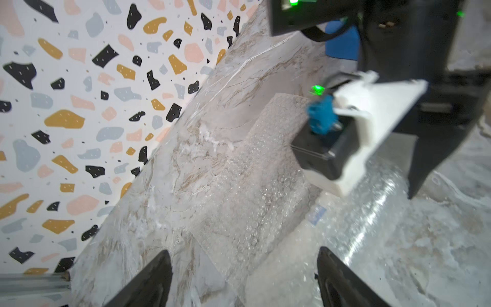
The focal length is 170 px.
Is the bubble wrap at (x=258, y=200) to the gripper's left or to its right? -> right
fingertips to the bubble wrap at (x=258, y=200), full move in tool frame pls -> right: 2.5 cm; down: 9.3 cm; forward: 15.7 cm
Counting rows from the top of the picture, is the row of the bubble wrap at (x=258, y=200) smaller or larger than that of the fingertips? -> smaller
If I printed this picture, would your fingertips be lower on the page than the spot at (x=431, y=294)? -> no
